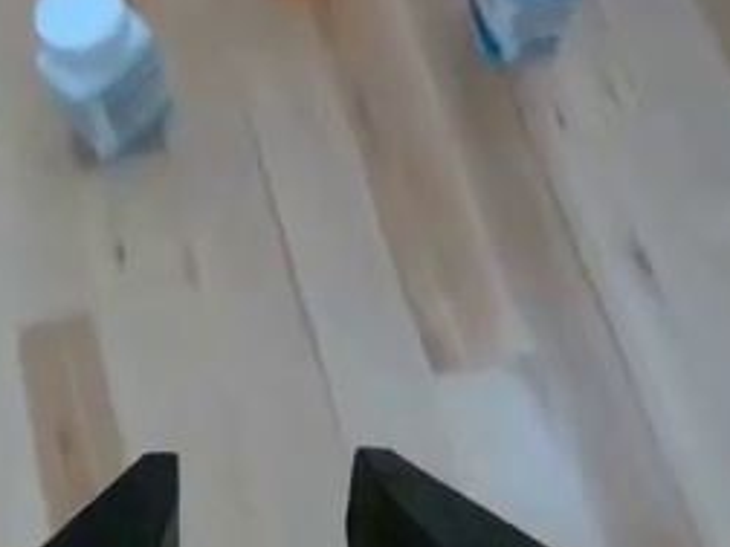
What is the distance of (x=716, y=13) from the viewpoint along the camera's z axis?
0.477 metres

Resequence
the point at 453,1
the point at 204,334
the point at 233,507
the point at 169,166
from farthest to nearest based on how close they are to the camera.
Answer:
the point at 453,1 → the point at 169,166 → the point at 204,334 → the point at 233,507

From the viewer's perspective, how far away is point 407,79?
469mm

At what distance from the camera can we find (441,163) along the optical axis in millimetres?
453

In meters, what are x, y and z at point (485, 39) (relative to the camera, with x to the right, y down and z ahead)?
(0.053, -0.109, 0.470)

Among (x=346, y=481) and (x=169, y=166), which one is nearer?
(x=346, y=481)

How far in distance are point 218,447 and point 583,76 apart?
23.7cm

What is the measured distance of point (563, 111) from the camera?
1.512ft

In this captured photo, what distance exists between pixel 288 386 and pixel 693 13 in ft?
0.831

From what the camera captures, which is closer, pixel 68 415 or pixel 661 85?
pixel 68 415

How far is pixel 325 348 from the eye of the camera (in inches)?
16.57

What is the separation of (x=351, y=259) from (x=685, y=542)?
0.176 m

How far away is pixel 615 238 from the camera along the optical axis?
1.437 ft

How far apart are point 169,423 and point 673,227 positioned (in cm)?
23.2

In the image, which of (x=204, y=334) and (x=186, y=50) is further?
(x=186, y=50)

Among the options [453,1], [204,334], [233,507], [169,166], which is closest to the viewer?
[233,507]

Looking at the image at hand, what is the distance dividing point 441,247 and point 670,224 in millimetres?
95

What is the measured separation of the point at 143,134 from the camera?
1.511 feet

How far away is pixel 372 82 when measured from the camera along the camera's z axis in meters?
0.469

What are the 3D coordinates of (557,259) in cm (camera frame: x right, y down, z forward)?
(8.0, -0.5, 43.5)

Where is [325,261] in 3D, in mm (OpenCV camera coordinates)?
(-19, -5, 436)

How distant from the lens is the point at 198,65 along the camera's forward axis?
476mm

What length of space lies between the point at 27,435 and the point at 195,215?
12.9 cm
